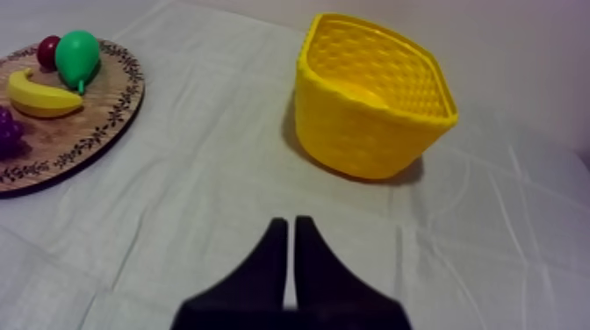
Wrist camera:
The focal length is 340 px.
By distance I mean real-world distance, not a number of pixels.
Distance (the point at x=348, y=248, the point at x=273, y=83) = 0.260 m.
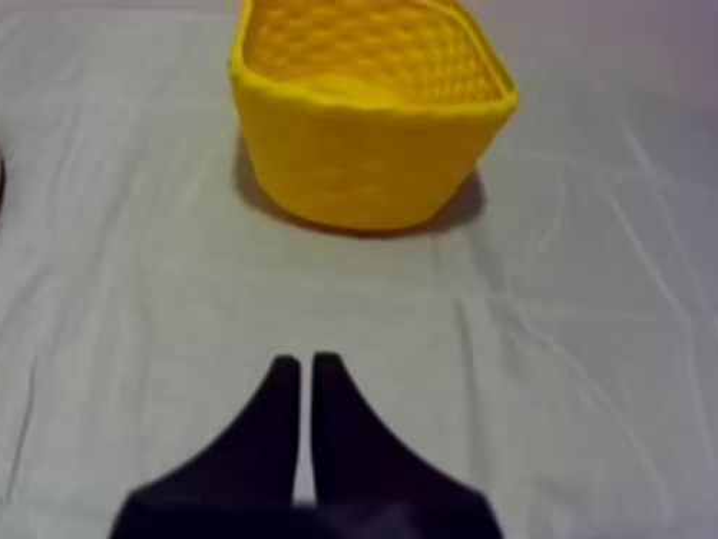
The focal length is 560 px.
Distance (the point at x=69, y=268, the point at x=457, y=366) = 0.242 m.
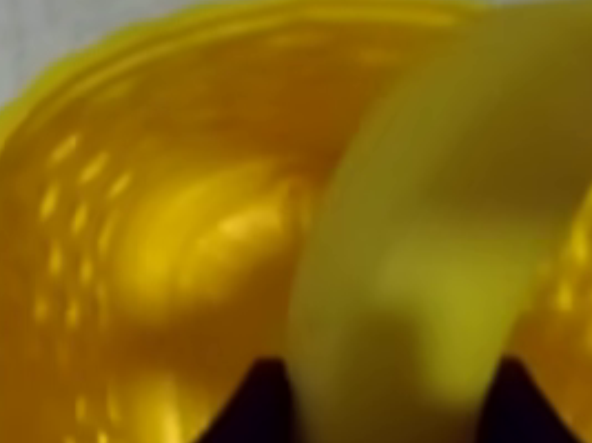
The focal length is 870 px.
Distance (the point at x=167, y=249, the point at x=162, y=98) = 0.073 m.
